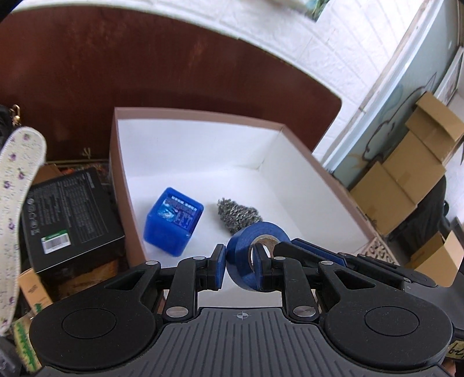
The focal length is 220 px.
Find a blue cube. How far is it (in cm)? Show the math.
Location: (173, 222)
Edges: (150, 210), (192, 233)
Size in pixels = √((192 − 150)² + (233 − 210)²) = 48 px
Physical size ≈ 5.3 cm
Distance from the camera = focal length × physical size / size in pixels = 220 × 5.3 / 48 = 24.3 cm
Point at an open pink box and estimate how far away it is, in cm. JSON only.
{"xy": [290, 151], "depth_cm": 39.2}
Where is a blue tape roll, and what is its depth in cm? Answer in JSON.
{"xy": [245, 255], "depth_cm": 14.8}
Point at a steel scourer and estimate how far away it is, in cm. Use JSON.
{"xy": [236, 216], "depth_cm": 31.2}
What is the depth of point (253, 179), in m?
0.439
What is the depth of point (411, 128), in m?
0.874
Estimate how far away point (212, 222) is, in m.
0.322
